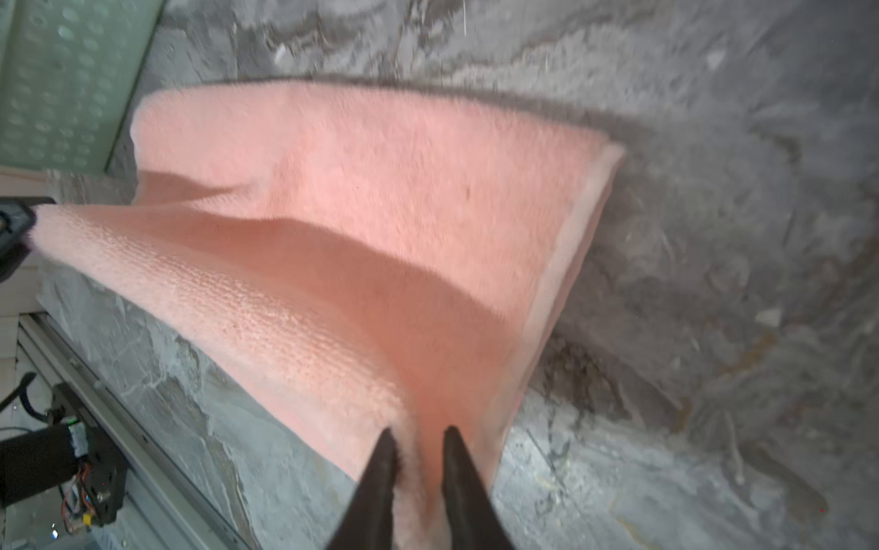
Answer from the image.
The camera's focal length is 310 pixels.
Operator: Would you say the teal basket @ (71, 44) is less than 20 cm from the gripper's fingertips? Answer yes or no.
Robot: No
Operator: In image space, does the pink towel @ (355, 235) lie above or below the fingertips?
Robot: Above
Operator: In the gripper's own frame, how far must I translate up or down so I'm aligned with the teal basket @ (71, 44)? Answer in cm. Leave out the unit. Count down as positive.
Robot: -13.0
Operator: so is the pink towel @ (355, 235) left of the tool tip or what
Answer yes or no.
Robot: Yes
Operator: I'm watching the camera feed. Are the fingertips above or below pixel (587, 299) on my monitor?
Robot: Below
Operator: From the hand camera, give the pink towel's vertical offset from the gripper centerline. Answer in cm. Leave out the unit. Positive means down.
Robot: -3.1
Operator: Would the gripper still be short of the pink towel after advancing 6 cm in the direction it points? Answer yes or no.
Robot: Yes
